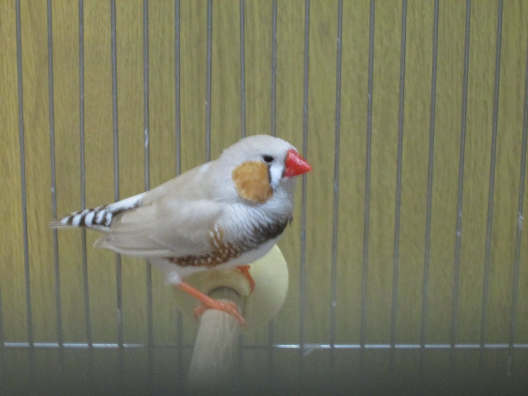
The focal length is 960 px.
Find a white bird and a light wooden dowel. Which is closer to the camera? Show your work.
White bird: at (206, 214), depth ≈ 38.2 cm
Light wooden dowel: at (215, 346), depth ≈ 33.7 cm
Depths: 33.7 < 38.2
Answer: light wooden dowel
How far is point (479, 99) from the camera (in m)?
0.459
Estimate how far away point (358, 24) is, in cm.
45.3
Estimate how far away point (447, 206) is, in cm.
48.5
